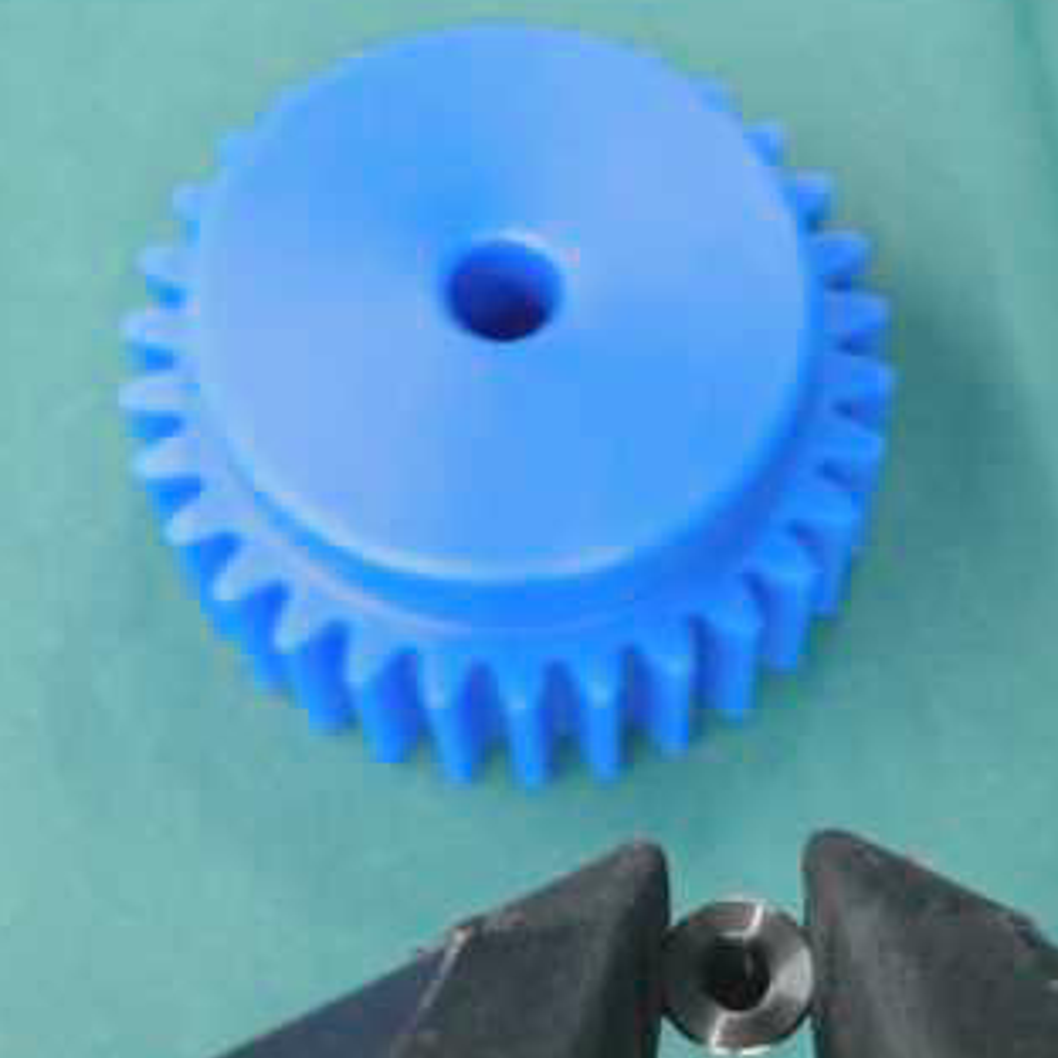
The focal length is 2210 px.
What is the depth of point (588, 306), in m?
0.195
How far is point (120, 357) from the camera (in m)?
0.235
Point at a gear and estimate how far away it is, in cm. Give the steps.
Position in the image: (506, 405)
Endpoints: (339, 70), (693, 714)
Apparent span = √((693 − 339)² + (714 − 70)²) = 735 px
Real span ≈ 6.6 cm
Depth = focal length × real span ÷ apparent span = 2210 × 6.6 ÷ 735 = 19.8 cm
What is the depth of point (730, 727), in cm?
22.6
